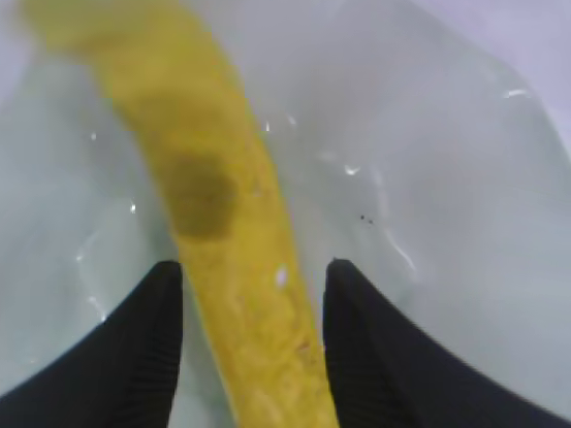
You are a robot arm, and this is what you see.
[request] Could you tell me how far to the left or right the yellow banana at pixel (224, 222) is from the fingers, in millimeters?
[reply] left 9 millimetres
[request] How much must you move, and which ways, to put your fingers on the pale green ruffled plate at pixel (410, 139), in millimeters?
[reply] right 64 millimetres, up 8 millimetres, forward 96 millimetres
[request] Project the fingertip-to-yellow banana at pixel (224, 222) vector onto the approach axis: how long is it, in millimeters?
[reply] 41 millimetres
